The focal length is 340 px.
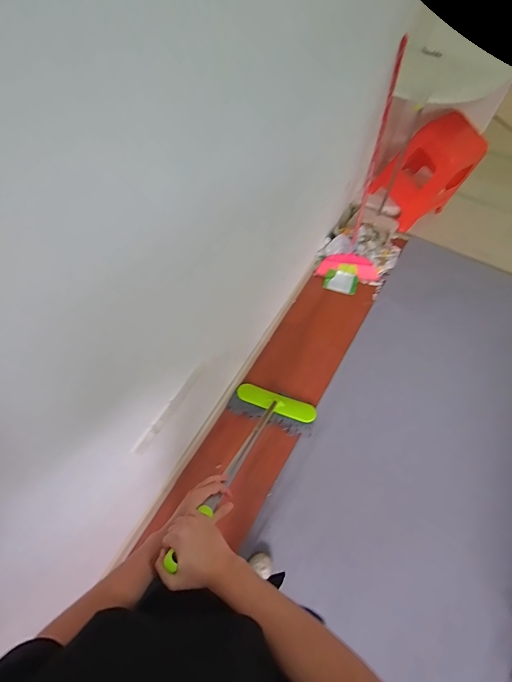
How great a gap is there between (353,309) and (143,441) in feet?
4.030

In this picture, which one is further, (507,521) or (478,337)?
(478,337)

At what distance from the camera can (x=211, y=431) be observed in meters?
1.564

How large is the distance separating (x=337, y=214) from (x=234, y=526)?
1555 mm

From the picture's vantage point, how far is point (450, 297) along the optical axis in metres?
1.773

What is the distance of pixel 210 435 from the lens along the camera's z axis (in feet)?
5.110

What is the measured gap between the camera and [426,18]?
141.7cm

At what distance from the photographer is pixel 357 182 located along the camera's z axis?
5.870 feet

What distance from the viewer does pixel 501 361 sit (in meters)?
1.629

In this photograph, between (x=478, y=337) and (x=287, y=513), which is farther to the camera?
(x=478, y=337)

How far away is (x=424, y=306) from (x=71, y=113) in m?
1.805

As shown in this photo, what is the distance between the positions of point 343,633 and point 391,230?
1916 millimetres

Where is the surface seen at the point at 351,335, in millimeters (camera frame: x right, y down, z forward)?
(486, -26, 1713)

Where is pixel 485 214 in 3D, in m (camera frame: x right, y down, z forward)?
(1.386, -0.763, 2.055)

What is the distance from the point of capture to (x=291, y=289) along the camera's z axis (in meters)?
1.732

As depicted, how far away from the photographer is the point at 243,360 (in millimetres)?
1562

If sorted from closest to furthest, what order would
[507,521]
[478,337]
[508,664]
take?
[508,664] → [507,521] → [478,337]

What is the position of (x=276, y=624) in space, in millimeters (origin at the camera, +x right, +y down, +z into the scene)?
(25, 347, 411)

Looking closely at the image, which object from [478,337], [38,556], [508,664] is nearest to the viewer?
[38,556]

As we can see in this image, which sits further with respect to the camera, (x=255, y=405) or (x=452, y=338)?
(x=452, y=338)

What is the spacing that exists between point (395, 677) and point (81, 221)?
1748 mm

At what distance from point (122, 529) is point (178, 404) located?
20.84 inches

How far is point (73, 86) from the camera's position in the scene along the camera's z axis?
40.6 centimetres
